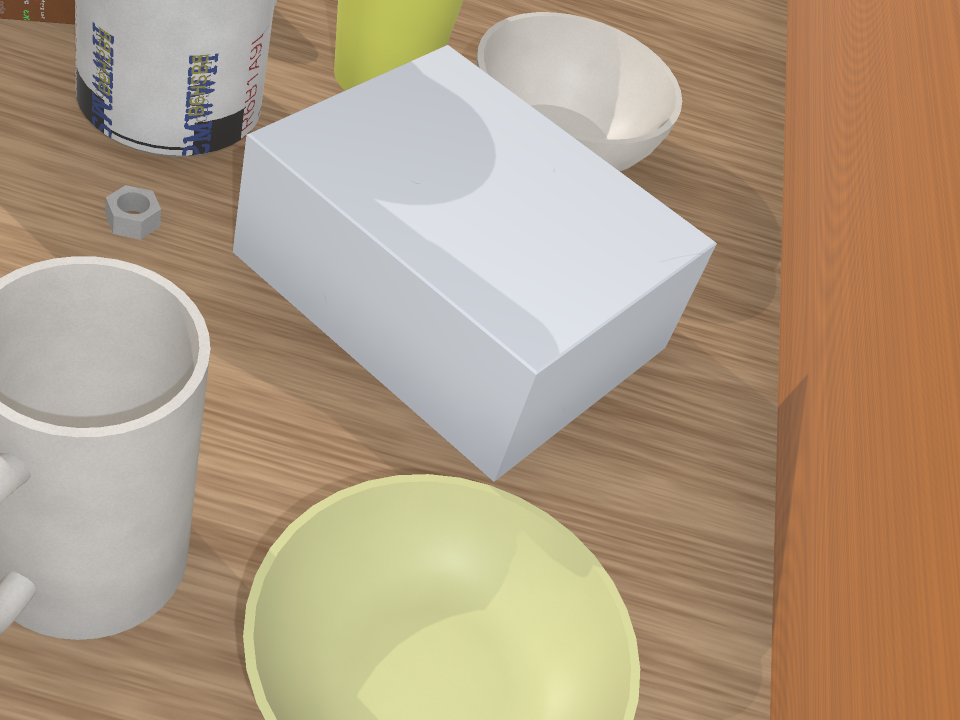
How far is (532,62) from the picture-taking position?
63.2 centimetres

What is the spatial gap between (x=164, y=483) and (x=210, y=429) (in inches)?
4.17

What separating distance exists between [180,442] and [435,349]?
0.132 metres

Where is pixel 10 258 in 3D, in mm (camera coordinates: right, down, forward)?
(-182, -39, 498)

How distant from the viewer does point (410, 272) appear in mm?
454

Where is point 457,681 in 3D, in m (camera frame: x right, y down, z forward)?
(-0.007, 0.104, 0.417)

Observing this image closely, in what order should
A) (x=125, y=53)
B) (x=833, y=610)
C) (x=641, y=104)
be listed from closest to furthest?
(x=833, y=610) < (x=125, y=53) < (x=641, y=104)

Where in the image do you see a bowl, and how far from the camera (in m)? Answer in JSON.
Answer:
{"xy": [586, 81], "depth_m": 0.639}

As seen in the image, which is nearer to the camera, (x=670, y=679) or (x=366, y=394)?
(x=670, y=679)

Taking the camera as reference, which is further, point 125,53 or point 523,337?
point 125,53

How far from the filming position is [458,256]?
18.23 inches

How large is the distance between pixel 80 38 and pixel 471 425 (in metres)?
0.232

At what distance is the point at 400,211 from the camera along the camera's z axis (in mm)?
472

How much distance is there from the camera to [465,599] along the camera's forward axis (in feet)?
1.436

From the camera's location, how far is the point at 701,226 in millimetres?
609

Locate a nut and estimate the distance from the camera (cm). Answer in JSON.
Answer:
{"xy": [133, 203], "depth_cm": 52.7}

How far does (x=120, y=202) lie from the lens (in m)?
0.523

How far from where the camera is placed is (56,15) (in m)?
0.597
